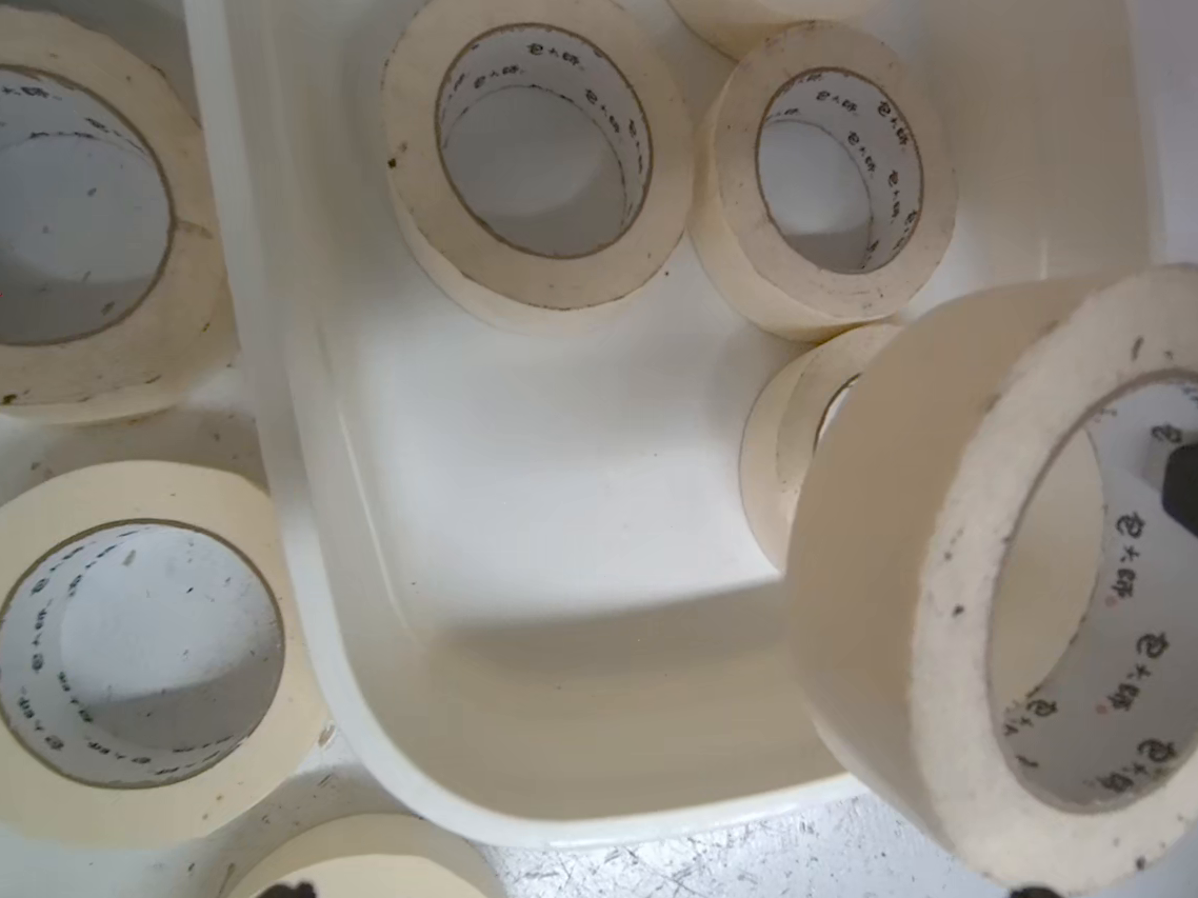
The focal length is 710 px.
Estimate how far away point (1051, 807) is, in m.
0.14
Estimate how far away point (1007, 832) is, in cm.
13.1
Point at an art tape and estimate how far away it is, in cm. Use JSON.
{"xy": [120, 695], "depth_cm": 25.1}
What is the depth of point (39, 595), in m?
0.23
